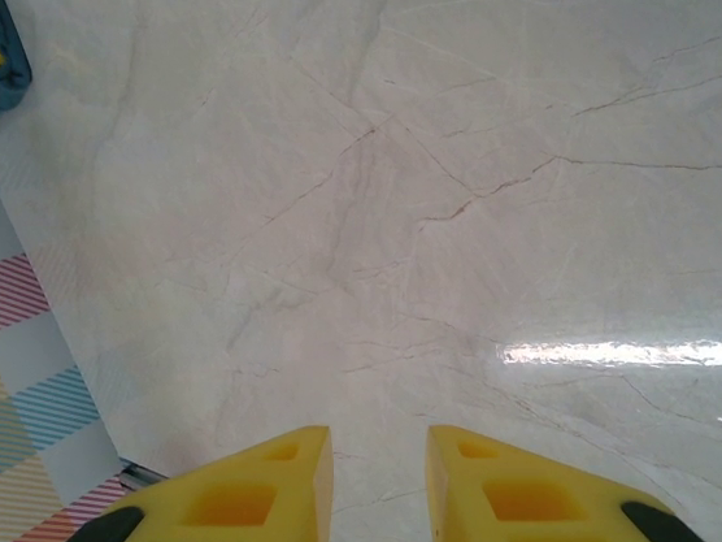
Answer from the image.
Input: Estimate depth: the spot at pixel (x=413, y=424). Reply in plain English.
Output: 279mm or so.
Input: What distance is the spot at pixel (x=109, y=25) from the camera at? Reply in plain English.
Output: It's roughly 335mm from the lens.
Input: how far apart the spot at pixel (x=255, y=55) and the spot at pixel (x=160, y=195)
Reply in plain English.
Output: Around 159mm.
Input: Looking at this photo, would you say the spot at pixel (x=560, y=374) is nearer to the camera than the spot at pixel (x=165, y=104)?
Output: Yes
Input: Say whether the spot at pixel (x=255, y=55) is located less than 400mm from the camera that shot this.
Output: Yes
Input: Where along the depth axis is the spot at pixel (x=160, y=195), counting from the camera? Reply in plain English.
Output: 373mm.
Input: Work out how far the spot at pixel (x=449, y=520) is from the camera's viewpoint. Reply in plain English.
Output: The camera is 68mm from the spot at pixel (x=449, y=520).
